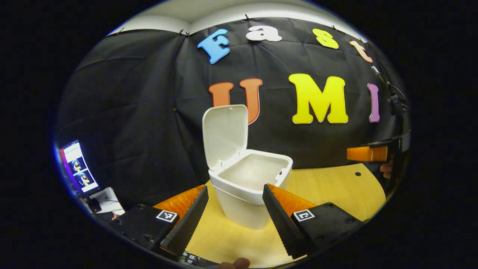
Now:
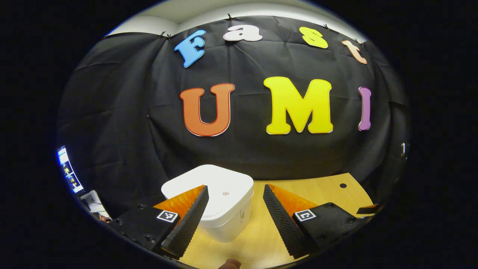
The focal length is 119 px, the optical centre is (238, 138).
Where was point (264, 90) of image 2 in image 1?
[289, 85]
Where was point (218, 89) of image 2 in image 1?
[247, 83]
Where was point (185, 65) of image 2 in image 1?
[211, 62]
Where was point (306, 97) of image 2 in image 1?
[325, 91]
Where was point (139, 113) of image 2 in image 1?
[165, 106]
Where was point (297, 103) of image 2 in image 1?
[317, 97]
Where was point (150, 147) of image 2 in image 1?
[176, 139]
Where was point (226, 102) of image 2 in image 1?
[255, 95]
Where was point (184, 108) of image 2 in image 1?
[213, 101]
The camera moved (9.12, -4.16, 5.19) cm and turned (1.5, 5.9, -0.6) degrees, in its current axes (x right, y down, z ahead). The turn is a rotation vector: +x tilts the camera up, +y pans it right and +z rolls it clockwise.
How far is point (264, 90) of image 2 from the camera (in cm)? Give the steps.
Match in image 1: (289, 85)
Lens distortion: too large to triangulate
Depth by eye ≈ 50.2 cm
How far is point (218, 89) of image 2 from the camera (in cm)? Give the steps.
Match in image 1: (247, 83)
Lens distortion: too large to triangulate
Depth by eye ≈ 55.0 cm
